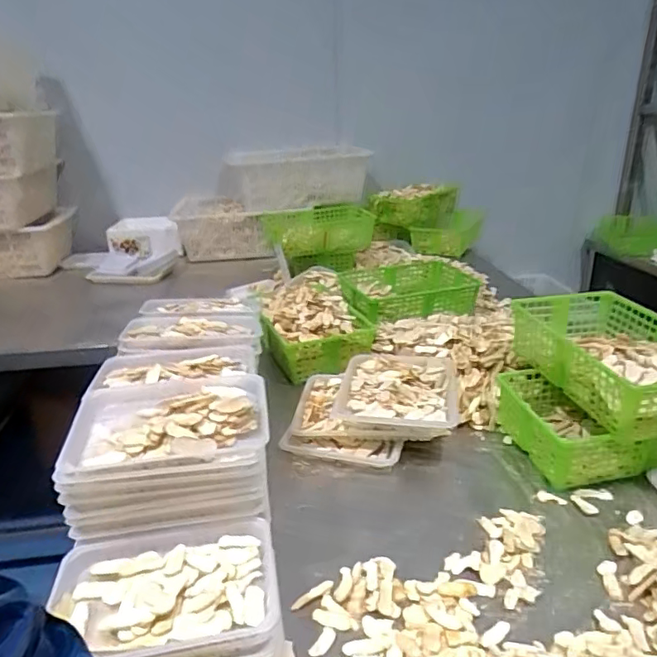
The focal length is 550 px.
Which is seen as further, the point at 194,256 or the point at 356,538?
the point at 194,256

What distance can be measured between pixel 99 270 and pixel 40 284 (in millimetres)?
216

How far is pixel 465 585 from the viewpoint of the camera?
682mm

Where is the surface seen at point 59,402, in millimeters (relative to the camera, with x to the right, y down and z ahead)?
(-908, 250, 1844)

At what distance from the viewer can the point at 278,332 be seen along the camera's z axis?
1.24m

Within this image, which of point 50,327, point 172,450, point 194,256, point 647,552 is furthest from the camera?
point 194,256

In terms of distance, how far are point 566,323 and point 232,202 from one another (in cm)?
156.6

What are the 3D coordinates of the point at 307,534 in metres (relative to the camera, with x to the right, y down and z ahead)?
(-0.029, 0.287, 0.761)

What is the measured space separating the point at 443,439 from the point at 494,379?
6.77 inches

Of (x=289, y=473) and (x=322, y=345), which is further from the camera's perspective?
(x=322, y=345)

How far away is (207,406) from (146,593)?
0.22 metres

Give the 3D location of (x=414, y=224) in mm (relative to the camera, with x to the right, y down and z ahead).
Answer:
(319, -387, 2036)

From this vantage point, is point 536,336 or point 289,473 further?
point 536,336

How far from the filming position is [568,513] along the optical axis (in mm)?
793

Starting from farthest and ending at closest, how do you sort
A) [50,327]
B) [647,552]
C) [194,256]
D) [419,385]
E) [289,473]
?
1. [194,256]
2. [50,327]
3. [419,385]
4. [289,473]
5. [647,552]

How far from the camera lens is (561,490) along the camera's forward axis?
0.84m

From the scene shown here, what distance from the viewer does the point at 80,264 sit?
6.417ft

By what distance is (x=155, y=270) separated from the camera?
1.81m

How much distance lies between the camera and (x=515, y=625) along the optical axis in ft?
2.07

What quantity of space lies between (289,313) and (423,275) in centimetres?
51.3

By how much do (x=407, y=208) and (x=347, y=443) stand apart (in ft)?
4.38

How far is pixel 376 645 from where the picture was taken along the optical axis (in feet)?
2.02

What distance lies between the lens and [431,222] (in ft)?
6.26
